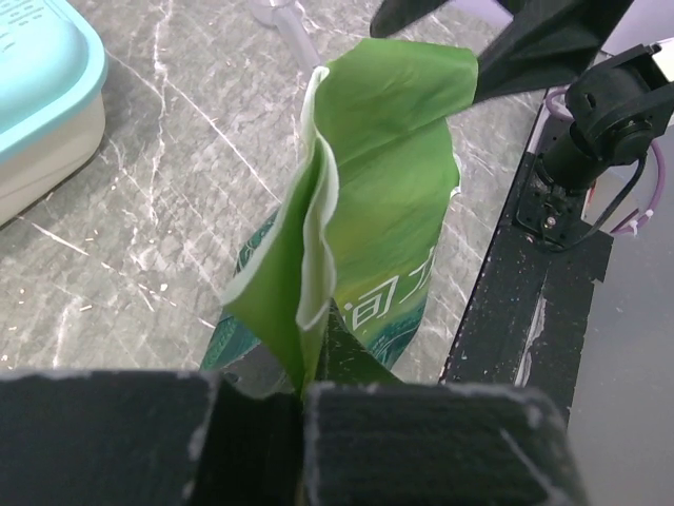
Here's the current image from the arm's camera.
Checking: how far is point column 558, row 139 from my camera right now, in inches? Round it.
18 in.
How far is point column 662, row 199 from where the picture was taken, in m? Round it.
0.50 m.
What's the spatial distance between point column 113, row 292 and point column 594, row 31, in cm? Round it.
38 cm.
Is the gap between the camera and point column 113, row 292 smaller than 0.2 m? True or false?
False.
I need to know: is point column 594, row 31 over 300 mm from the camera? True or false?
False.
